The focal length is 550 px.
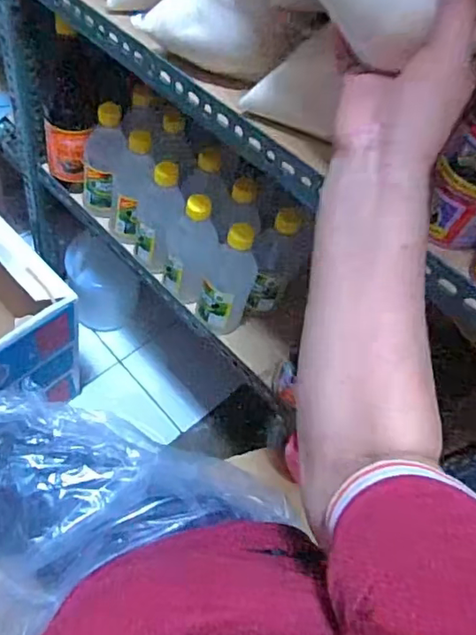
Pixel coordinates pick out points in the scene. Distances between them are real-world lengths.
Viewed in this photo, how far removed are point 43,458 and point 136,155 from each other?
39.8 cm

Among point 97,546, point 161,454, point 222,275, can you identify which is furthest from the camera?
point 222,275

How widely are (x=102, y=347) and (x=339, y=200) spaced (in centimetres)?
84.2

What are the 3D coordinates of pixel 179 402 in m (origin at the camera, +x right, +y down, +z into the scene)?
(-0.130, 0.175, 1.097)

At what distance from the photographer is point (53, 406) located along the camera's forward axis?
0.57m

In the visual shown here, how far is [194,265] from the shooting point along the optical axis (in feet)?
2.29

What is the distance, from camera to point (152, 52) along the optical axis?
1.641ft

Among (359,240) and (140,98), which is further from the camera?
(140,98)

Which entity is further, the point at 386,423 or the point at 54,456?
the point at 54,456

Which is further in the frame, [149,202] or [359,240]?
[149,202]

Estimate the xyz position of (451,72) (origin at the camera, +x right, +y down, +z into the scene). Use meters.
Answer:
(0.112, -0.135, 0.334)

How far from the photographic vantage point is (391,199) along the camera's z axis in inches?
13.45

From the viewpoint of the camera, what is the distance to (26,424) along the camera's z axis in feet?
1.75

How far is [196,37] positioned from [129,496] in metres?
0.43

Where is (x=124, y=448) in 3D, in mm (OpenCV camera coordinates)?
(-126, 142, 569)

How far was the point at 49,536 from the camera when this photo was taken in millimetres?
513

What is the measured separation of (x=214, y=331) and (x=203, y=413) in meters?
0.41

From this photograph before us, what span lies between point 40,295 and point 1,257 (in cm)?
8.7

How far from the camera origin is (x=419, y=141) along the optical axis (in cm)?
33.6

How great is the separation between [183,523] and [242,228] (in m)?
0.32

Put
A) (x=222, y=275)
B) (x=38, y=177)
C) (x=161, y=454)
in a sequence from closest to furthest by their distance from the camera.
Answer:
(x=161, y=454), (x=222, y=275), (x=38, y=177)

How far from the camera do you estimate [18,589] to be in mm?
513

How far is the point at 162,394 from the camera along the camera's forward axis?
1098mm
